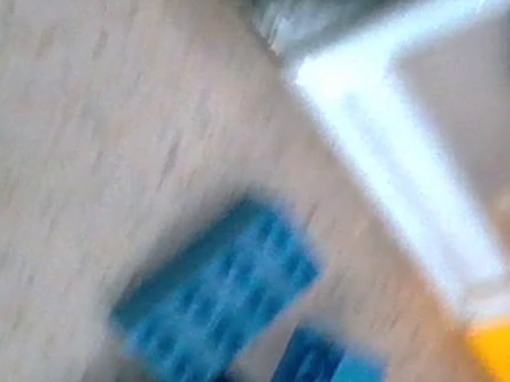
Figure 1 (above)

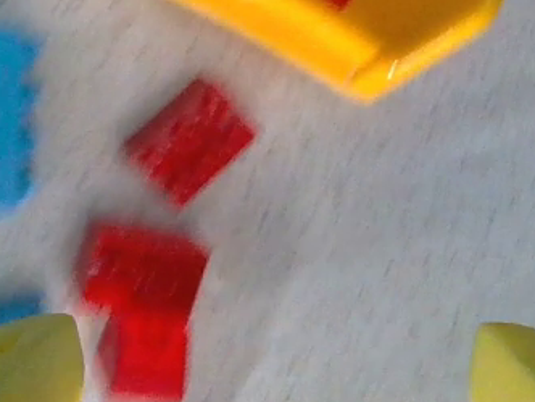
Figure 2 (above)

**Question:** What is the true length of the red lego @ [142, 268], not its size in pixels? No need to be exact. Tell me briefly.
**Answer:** Maybe 5 centimetres.

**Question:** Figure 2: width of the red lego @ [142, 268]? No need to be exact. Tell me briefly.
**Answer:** The red lego @ [142, 268]: about 3 centimetres.

